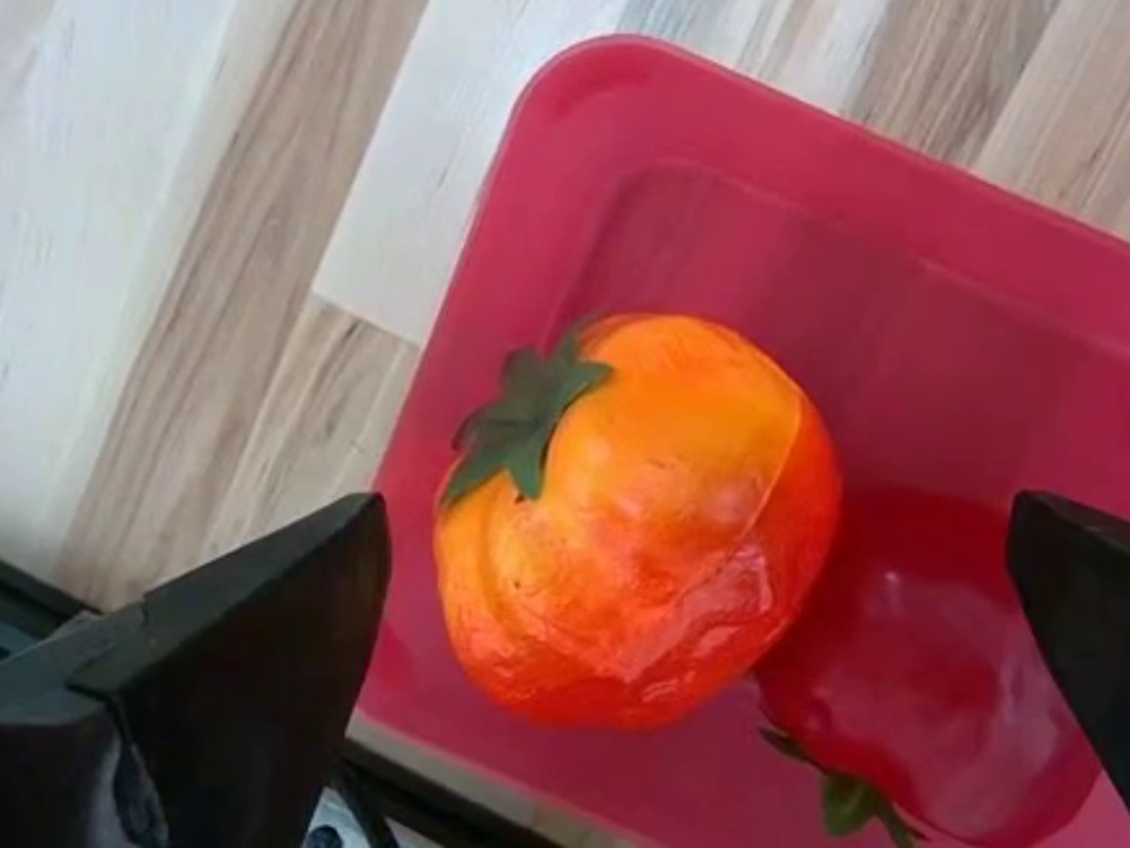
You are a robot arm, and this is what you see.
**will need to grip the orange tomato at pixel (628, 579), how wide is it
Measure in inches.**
approximately 2 in

